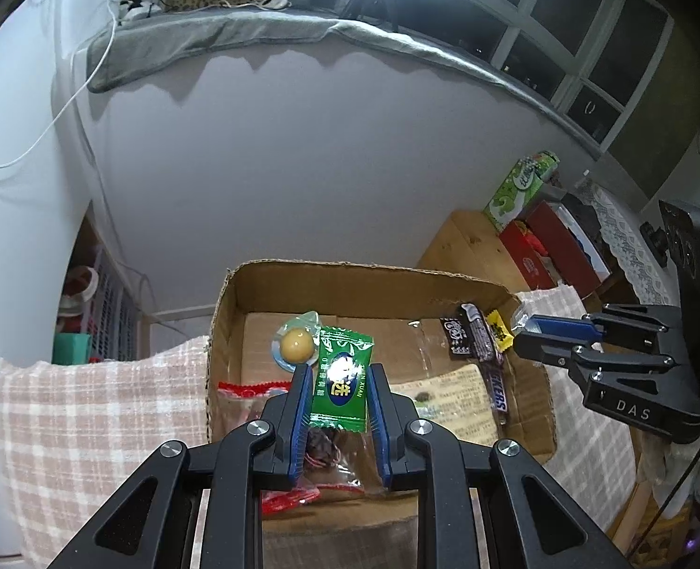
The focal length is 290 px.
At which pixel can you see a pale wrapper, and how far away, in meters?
(297,345), 0.202 meters

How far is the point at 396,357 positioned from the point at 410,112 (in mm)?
505

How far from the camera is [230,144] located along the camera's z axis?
0.459m

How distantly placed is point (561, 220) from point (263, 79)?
0.890 meters

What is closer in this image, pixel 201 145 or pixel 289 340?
pixel 289 340

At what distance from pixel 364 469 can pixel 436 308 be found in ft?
0.510

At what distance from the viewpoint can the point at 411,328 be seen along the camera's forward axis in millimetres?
261

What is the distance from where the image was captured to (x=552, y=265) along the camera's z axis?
719mm

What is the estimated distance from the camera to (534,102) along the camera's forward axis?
1.725 feet

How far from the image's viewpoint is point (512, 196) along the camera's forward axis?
2.529ft

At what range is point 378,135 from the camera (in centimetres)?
54.6

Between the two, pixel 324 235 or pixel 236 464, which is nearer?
pixel 236 464

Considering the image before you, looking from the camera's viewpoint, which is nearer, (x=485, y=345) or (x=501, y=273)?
(x=485, y=345)

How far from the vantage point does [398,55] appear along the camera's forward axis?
39.6 cm

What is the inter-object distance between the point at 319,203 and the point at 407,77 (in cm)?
35.4

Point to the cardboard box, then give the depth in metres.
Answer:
(369, 277), 0.218 metres

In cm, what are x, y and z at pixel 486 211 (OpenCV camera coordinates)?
(45.9, -24.8, 87.6)

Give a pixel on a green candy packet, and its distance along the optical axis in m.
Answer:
(343,380), 0.117 m

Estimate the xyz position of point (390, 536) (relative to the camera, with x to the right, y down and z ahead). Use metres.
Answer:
(0.034, 0.191, 0.157)

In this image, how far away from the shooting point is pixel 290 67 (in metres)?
0.371
